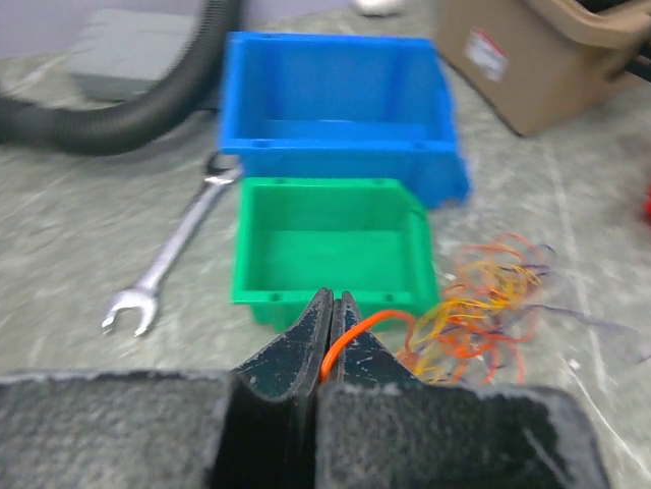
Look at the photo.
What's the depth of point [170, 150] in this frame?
Maybe 511 millimeters.
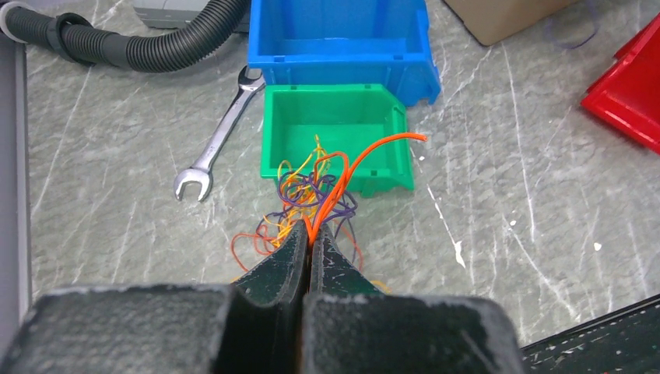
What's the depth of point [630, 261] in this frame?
Maybe 414 millimeters.
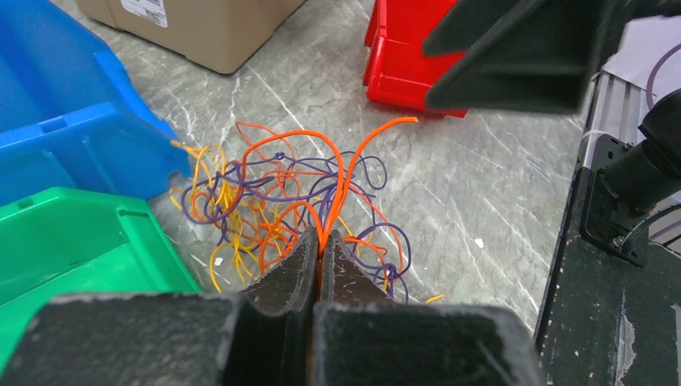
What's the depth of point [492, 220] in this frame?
Maybe 361 millimeters.
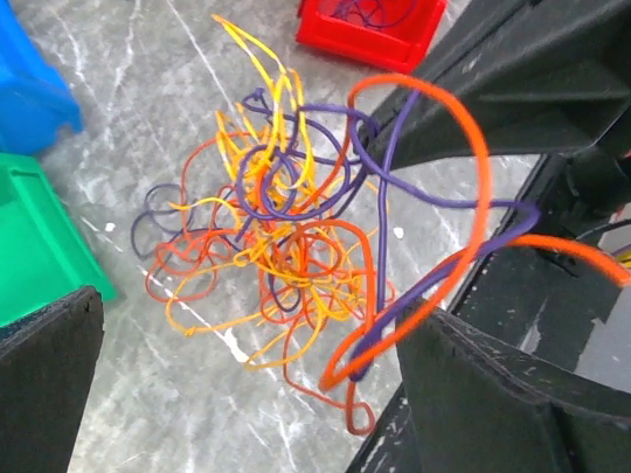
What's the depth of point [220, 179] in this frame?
Maybe 419 millimeters.
